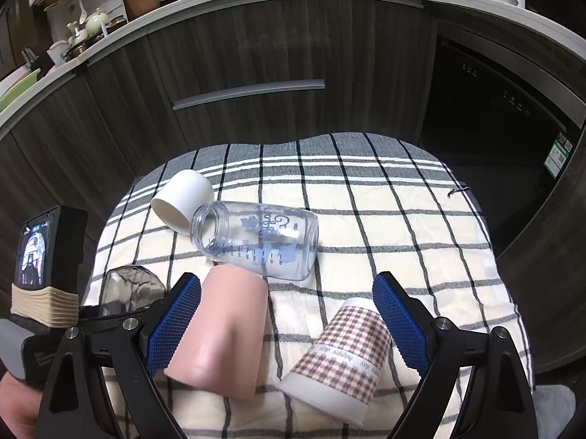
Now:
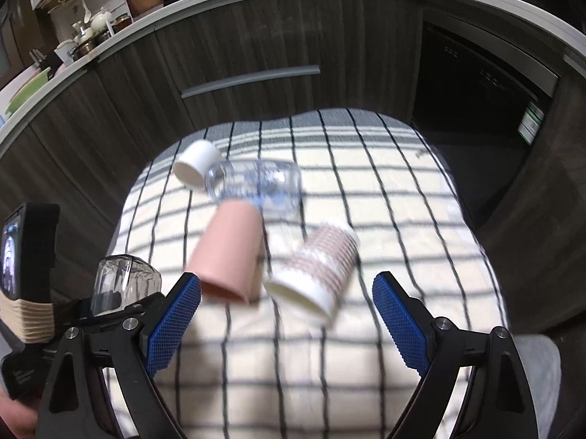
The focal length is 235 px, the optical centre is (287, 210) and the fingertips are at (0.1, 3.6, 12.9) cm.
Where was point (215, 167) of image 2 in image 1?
[205, 209]
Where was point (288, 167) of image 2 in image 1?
[300, 215]
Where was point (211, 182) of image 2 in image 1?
[199, 226]
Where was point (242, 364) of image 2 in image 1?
out of view
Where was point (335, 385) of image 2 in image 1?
out of view
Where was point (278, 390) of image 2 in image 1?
out of view
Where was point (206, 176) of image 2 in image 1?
[193, 220]
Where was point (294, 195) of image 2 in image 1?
[308, 252]
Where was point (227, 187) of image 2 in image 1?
[220, 235]
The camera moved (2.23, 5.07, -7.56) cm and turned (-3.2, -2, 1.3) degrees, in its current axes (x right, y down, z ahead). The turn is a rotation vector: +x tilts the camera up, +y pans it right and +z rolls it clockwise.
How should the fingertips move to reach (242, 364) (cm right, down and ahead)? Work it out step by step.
Match in image 1: out of view, so can't triangulate
Estimated depth: about 21.0 cm
Right of the camera: about -4.8 cm
Down from the camera: about 16.5 cm
Offset = (right, down, depth) - fingertips = (-4.8, 16.5, 21.0) - (0.1, 3.6, 12.9) = (-4.9, 12.9, 8.1) cm
Between the fingers? no
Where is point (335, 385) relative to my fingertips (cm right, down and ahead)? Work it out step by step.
Match in image 1: out of view, so can't triangulate
Estimated depth: about 18.4 cm
Right of the camera: about 4.9 cm
Down from the camera: about 17.6 cm
Offset = (right, down, depth) - fingertips = (4.9, 17.6, 18.4) - (0.1, 3.6, 12.9) = (4.8, 14.0, 5.5) cm
Between the fingers? no
